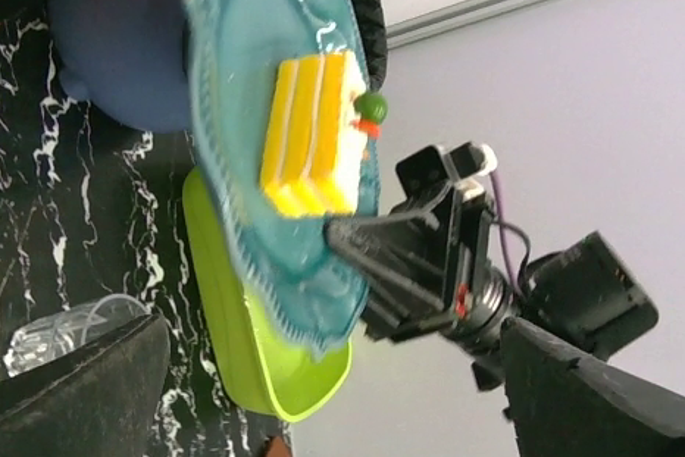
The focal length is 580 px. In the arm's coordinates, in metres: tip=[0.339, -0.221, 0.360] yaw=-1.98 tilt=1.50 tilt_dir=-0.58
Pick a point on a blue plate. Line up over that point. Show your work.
Blue plate: at (268, 2)
Spot straight below the gripper: left of the image
Gap right in the image ≈ 0.013 m
Gap up in the image ≈ 0.167 m
Image right, in the arm's axes = (cos(yaw), sin(yaw)) = (cos(-1.98), sin(-1.98)) = (-0.398, -0.917)
Image up, in the arm's axes = (-sin(yaw), cos(yaw)) = (0.917, -0.398)
Move = gap right · image right + gap up · image up = 0.013 · (-0.398, -0.917) + 0.167 · (0.917, -0.398) = (0.148, -0.078) m
Target = tip + move = (0.339, -0.221) + (0.148, -0.078) = (0.487, -0.299) m
Length of the move = √(0.148² + (-0.078)²) = 0.167 m
Lined up already (within 0.02 m)? 0.167 ≥ 0.02, so no
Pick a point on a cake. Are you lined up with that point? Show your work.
Cake: at (327, 115)
Spot straight below the gripper: left of the image
Gap right in the image ≈ 0.035 m
Gap up in the image ≈ 0.110 m
Image right, in the arm's axes = (cos(yaw), sin(yaw)) = (cos(-1.98), sin(-1.98)) = (-0.398, -0.917)
Image up, in the arm's axes = (-sin(yaw), cos(yaw)) = (0.917, -0.398)
Move = gap right · image right + gap up · image up = 0.035 · (-0.398, -0.917) + 0.110 · (0.917, -0.398) = (0.087, -0.076) m
Target = tip + move = (0.339, -0.221) + (0.087, -0.076) = (0.426, -0.297) m
Length of the move = √(0.087² + (-0.076)²) = 0.116 m
Lined up (within 0.02 m)? 0.116 ≥ 0.02, so no
